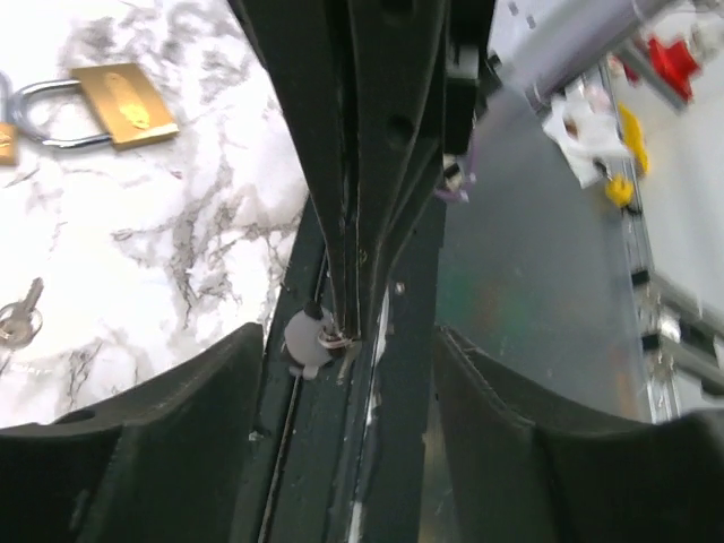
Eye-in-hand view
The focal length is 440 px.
Give the along-axis distance from the fingertip plane to the key at column 20, row 321. In cm, please. Say it as you would aloud.
seven centimetres
Give the along-axis distance from the fingertip plane to the smaller padlock at column 8, row 130. In cm, please. Say it as you would aloud.
eighteen centimetres
hmm, the key at column 20, row 321... left of my hand or right?
left
How should I move, left or right, to get my gripper in line with the smaller padlock at column 8, row 130?
left
